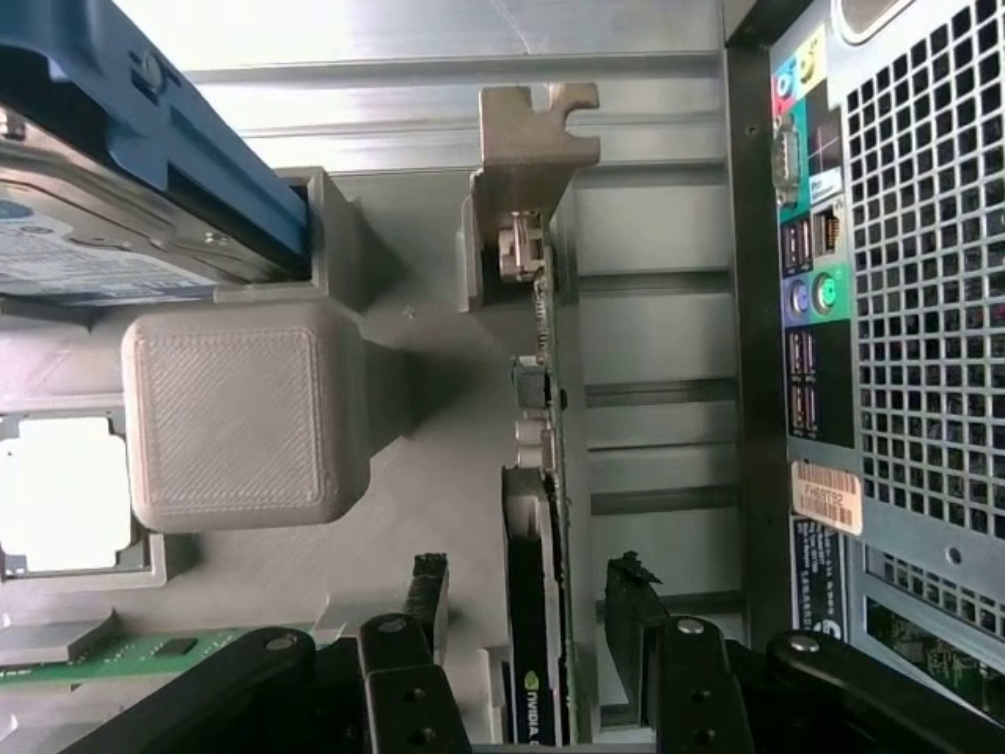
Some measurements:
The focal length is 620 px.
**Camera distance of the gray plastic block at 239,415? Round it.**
8 centimeters

